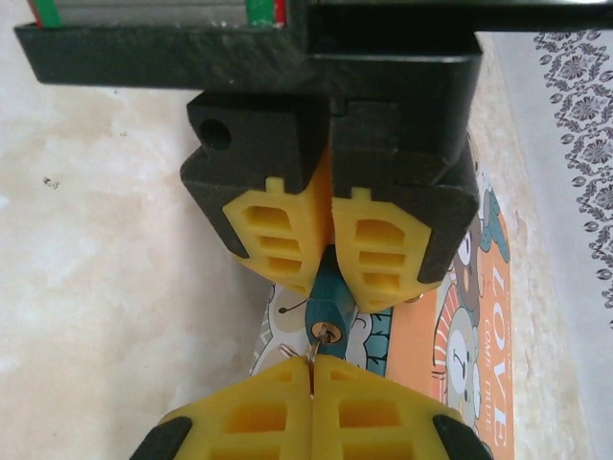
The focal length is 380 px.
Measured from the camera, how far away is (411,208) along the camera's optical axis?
66mm

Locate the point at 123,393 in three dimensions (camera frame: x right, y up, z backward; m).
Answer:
(-0.073, -0.063, -0.148)

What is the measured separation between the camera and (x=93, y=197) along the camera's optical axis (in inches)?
6.22

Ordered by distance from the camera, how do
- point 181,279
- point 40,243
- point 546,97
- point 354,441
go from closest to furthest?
point 354,441 < point 40,243 < point 181,279 < point 546,97

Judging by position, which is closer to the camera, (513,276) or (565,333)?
(513,276)

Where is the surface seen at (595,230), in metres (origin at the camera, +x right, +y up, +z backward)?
(0.358, 0.004, -0.462)

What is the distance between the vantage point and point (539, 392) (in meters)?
0.367

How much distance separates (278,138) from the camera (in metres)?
0.064

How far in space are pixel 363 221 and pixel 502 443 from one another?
15.1cm

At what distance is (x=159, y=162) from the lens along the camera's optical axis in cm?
18.0

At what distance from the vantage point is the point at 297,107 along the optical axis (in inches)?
2.39

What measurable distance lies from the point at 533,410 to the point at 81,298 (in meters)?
0.388

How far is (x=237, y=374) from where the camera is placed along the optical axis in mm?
179

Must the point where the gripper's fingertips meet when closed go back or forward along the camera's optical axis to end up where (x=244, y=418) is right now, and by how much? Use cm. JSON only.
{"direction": "back", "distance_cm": 2.1}

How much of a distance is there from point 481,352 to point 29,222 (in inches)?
7.44

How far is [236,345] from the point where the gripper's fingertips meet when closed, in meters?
0.098

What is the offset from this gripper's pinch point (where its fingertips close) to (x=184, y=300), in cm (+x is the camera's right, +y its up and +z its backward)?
(-5.7, 0.5, -7.9)

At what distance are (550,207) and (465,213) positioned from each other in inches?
20.71

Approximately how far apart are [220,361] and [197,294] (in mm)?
33

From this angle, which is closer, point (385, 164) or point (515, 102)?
point (385, 164)

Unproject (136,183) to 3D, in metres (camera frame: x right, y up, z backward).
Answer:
(-0.077, 0.023, -0.171)

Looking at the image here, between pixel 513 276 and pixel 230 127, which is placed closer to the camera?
pixel 230 127

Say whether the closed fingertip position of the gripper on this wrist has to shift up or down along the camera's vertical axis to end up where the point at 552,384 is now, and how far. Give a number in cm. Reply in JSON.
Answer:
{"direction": "down", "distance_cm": 12.1}

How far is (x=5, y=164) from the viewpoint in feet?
0.464

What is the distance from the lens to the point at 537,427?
348 mm

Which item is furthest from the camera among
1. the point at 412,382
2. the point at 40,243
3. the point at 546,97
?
the point at 546,97

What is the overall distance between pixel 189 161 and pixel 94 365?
4.42 inches
